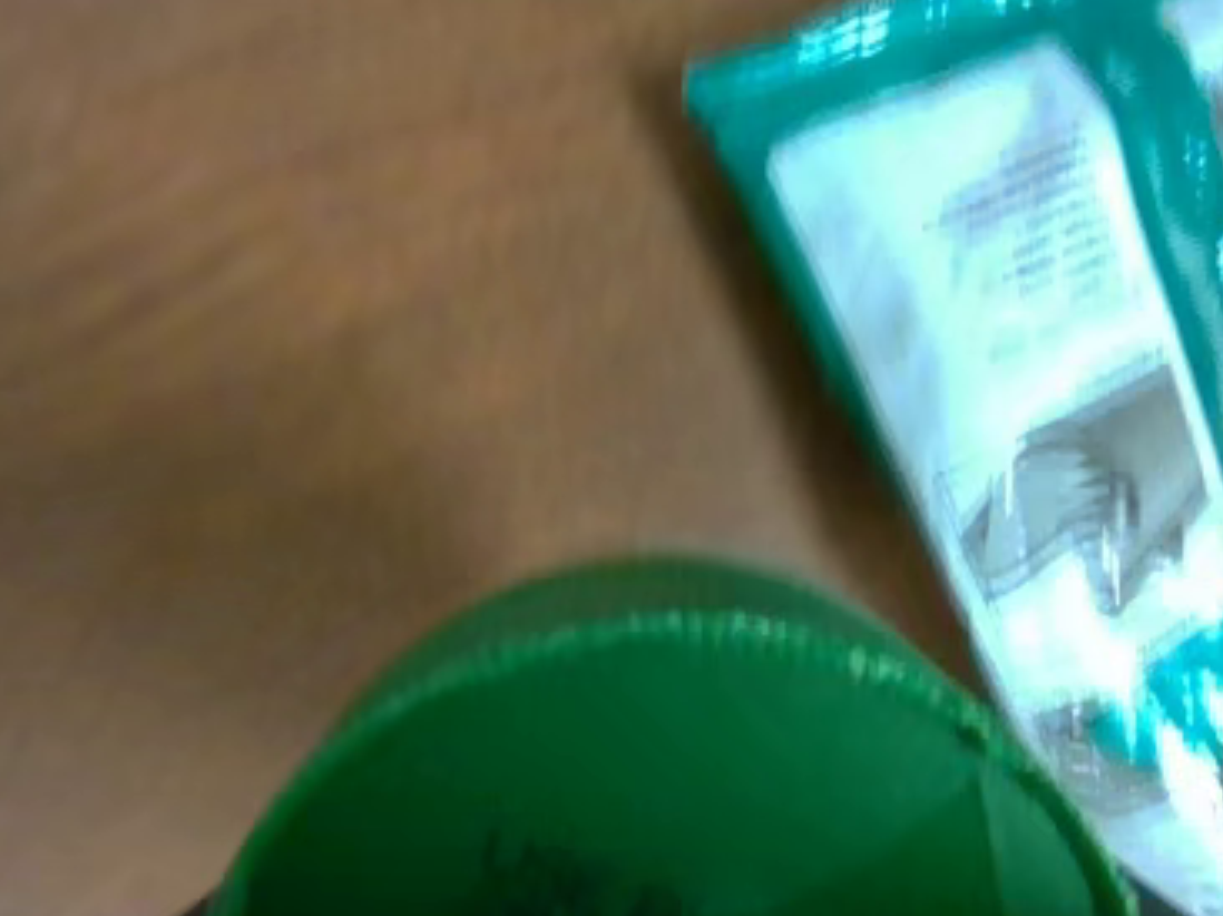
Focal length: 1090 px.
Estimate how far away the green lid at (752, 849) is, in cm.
7.6
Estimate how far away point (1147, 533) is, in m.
0.196
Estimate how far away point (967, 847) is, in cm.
7.5
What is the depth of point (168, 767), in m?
0.195
